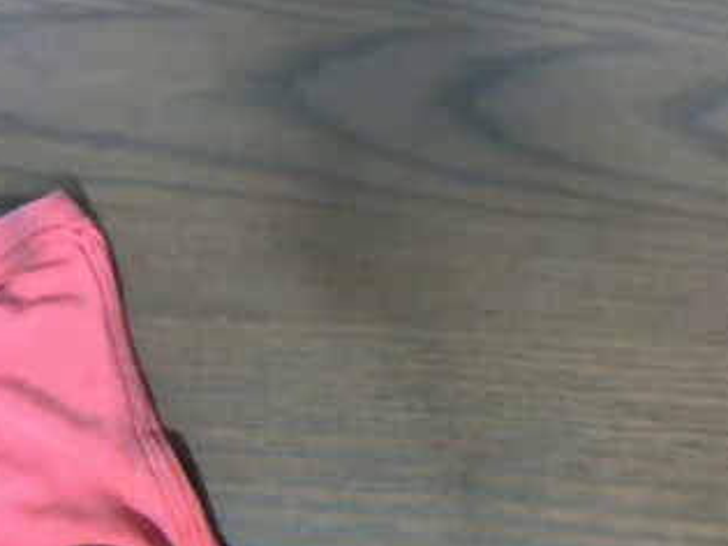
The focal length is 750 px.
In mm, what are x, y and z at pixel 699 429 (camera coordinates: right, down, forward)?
(152, 70, 319)

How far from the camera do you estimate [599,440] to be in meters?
0.319

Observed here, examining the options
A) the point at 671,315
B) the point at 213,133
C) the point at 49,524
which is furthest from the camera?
the point at 213,133

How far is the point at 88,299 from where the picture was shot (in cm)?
33.0

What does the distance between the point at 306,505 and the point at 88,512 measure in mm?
85

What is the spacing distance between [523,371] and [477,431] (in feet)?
0.111

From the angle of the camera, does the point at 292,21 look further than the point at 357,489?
Yes

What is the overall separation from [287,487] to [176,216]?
0.129 metres

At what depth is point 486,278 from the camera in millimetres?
340

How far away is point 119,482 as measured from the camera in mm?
313

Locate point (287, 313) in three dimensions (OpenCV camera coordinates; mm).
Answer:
(-32, 18, 338)

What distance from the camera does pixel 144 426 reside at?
31.6 centimetres

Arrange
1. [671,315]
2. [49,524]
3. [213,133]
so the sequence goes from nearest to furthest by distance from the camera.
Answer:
[49,524]
[671,315]
[213,133]

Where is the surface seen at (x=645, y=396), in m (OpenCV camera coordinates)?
(0.128, 0.056, 0.323)

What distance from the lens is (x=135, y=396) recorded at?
32.1 cm

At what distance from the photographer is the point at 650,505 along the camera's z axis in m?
0.311

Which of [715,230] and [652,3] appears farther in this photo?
[652,3]

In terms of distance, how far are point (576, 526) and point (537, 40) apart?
0.764 ft

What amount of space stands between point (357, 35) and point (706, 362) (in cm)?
22.7

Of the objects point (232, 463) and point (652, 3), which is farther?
point (652, 3)

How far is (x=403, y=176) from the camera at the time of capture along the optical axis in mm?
354

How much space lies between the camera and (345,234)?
34.7 cm

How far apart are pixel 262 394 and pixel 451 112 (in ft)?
0.518
